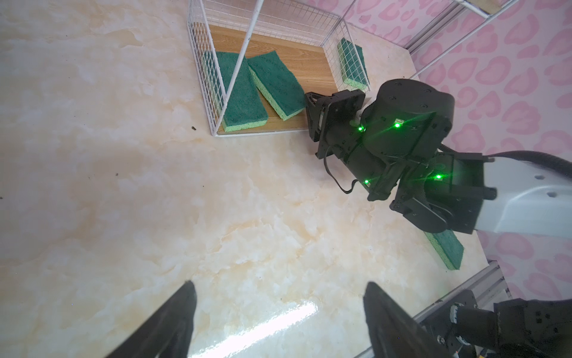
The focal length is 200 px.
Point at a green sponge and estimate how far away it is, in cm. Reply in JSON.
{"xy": [278, 86], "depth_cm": 34.6}
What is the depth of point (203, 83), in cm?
31.3
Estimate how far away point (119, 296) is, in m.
0.210
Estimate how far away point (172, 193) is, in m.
0.258
